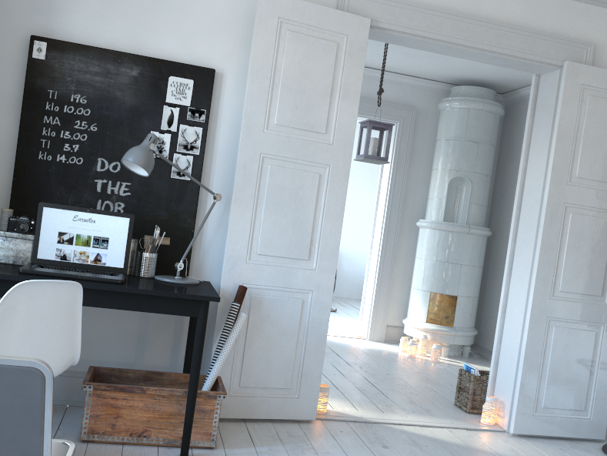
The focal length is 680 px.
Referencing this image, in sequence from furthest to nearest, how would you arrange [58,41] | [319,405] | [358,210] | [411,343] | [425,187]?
1. [358,210]
2. [425,187]
3. [411,343]
4. [319,405]
5. [58,41]

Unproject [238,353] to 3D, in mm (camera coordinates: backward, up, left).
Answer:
(-3753, -689, 356)

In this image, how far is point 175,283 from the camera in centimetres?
342

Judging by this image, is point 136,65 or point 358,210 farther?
point 358,210

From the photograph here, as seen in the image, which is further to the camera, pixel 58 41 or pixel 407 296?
pixel 407 296

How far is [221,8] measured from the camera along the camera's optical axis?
381 centimetres

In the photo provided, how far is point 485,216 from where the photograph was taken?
6.95 meters

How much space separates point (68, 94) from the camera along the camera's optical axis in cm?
361

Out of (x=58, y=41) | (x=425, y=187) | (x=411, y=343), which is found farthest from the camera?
(x=425, y=187)

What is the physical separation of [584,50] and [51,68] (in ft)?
10.3

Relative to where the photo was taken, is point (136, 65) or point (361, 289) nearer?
point (136, 65)

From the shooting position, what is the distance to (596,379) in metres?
4.30

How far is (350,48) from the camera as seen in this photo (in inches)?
153

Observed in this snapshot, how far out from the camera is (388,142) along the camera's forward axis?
546 centimetres

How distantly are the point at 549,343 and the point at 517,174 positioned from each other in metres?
3.14

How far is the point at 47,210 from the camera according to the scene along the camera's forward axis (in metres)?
3.30

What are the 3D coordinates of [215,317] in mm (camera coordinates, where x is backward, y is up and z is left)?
(-3700, -486, 475)

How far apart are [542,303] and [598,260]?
46 centimetres

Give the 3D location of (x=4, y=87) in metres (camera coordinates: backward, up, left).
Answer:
(-3.59, 0.73, 1.55)

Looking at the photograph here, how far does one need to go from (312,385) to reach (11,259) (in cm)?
174

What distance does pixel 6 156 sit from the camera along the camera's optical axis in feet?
11.8

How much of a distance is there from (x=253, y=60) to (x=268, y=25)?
0.21 meters

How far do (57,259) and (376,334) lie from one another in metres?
4.47
